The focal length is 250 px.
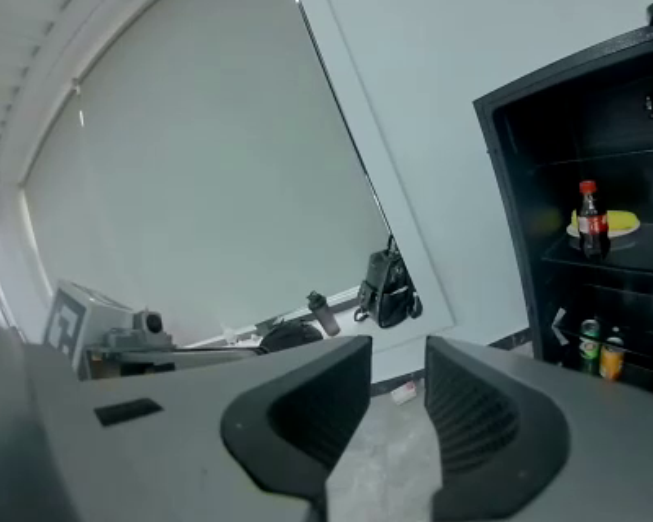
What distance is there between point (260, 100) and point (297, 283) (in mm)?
900

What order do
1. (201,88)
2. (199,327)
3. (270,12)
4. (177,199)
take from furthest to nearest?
(199,327)
(177,199)
(201,88)
(270,12)

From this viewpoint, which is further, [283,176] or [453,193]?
[283,176]

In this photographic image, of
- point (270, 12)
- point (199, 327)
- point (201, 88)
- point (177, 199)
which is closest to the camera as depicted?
point (270, 12)

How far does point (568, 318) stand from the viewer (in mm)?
475

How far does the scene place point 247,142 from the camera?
110.4 cm

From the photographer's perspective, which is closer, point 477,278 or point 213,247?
point 477,278

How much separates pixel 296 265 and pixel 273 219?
0.822ft

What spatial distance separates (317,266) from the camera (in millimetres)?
1262

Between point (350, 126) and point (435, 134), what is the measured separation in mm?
303

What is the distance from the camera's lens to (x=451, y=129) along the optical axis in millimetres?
688

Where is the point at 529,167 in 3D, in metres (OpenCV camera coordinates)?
(0.414, -0.189, 0.370)

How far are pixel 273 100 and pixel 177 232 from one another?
883 millimetres

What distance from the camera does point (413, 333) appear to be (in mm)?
1024

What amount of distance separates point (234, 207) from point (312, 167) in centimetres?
44.8

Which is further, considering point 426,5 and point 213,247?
point 213,247

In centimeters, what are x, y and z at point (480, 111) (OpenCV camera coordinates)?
(28.6, -29.0, 35.6)

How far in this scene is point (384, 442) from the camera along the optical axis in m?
0.99

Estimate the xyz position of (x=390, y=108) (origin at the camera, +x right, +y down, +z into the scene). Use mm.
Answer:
(197, -522, 723)

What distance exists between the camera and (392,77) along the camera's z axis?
68.1cm

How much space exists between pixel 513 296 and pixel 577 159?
0.64m

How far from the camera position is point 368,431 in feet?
3.56

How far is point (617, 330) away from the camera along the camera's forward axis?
423 millimetres
